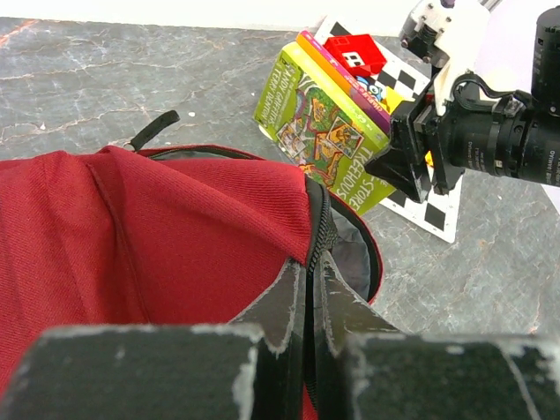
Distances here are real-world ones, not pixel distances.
- distance the spot at pixel (227, 88) to the spot at pixel (383, 381): 53.8 centimeters
- the spot at pixel (451, 202) observed depth: 59.5 centimeters
- the spot at pixel (227, 205)/the spot at pixel (302, 125) closer to camera: The spot at pixel (227, 205)
- camera range to the spot at pixel (34, 20): 47.0 centimeters
- the spot at pixel (122, 119) → the spot at pixel (227, 205) length: 35.3 centimeters
